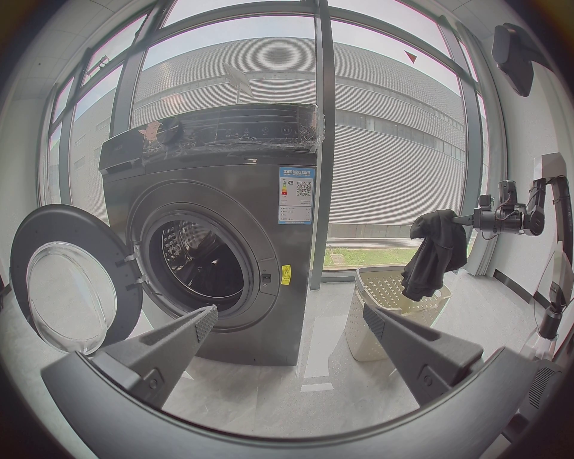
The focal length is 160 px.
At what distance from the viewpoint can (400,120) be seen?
0.746 metres

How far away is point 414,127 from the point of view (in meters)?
0.756

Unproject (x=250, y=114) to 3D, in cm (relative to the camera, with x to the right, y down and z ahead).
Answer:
(-6.5, -20.9, 24.1)

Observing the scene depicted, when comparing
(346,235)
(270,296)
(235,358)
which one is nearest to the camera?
(270,296)

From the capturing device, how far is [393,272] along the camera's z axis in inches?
23.97

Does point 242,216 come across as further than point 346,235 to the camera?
No

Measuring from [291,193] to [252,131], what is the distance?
0.442 ft

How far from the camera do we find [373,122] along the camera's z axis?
76.6 centimetres

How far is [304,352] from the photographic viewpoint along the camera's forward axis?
568 mm

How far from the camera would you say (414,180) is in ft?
2.920

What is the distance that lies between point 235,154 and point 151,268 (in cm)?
39.1

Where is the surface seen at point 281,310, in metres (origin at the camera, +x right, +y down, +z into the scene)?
(-0.015, 0.216, 0.382)

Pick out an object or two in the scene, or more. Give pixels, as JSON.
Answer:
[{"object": "drum", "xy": [199, 263]}]

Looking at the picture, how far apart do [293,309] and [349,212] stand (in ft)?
2.528

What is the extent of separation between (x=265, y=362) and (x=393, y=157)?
130.6 centimetres

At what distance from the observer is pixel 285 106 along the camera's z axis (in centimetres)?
24.0

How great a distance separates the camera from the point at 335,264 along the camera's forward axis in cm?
108.7

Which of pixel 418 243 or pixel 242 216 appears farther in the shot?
pixel 418 243
